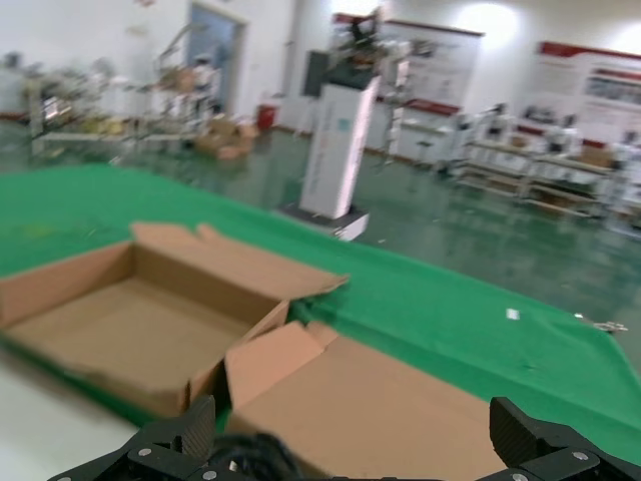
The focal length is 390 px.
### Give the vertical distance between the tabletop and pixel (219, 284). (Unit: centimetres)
4.0 cm

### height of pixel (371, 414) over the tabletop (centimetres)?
1.5 cm

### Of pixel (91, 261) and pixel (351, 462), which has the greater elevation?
pixel (91, 261)

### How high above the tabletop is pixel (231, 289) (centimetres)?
3.9 cm

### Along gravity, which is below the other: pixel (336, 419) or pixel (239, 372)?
pixel (336, 419)

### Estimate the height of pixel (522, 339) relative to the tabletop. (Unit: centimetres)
0.0 cm

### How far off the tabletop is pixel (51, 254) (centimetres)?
0.0 cm

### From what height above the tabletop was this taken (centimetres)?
29.8 cm

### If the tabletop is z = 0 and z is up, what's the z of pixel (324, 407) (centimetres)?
1.8 cm

